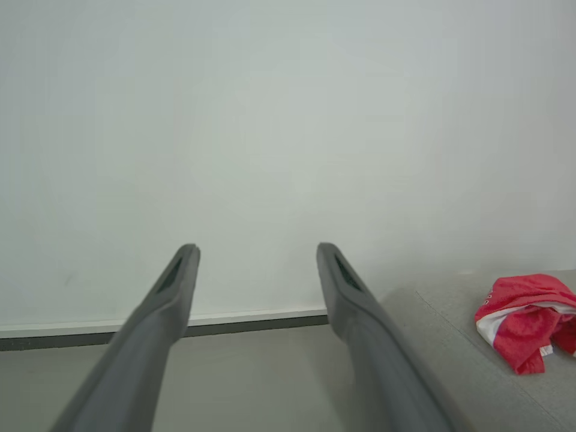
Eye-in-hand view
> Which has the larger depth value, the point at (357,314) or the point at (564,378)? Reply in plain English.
The point at (564,378) is the farther one.
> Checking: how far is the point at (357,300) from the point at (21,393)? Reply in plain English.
The distance is about 73.0 cm.
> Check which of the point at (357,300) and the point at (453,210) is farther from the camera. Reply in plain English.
My answer is the point at (453,210).
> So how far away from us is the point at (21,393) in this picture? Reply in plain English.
46.7 cm or so.
